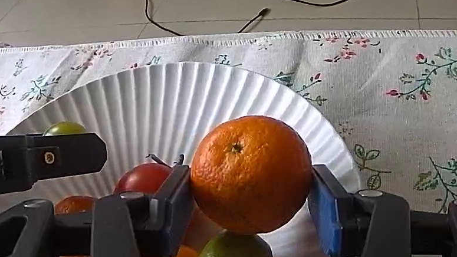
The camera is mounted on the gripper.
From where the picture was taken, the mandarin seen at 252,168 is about 13 centimeters away.
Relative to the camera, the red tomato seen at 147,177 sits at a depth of 18 centimeters.
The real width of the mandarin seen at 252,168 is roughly 4 centimeters.
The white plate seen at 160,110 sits 23 centimeters from the camera.
